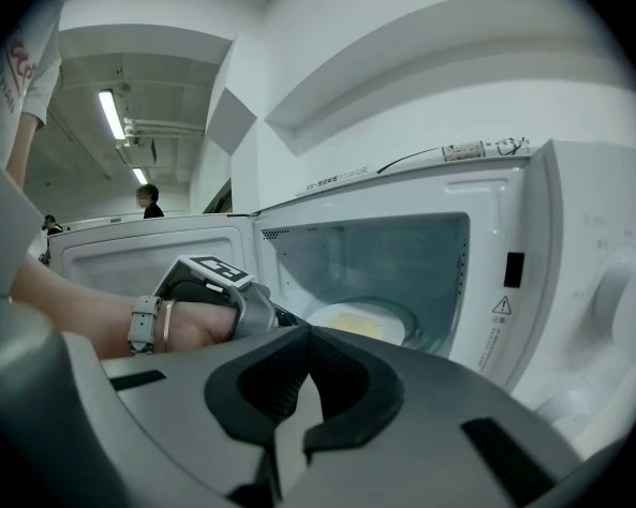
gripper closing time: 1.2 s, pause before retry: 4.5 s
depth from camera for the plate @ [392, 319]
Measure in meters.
about 0.250 meters

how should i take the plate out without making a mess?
grip it firmly by the rim, keep it level and slide it out slowly so nothing tips off.

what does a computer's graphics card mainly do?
it handles the calculations needed to draw images and video on the screen.

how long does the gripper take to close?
1.2 s

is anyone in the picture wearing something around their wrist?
yes, there's a band on the wrist of the arm at the left.

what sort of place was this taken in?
an indoor room with white walls

